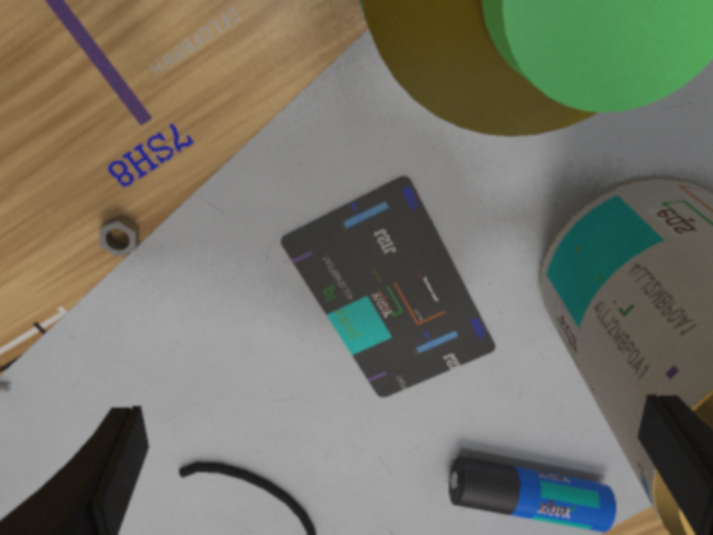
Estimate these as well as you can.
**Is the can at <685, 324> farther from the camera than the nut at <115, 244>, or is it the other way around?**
nut

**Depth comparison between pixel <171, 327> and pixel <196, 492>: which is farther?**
pixel <196, 492>

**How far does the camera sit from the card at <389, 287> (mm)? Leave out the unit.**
260

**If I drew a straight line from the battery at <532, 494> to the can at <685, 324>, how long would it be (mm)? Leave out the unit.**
143

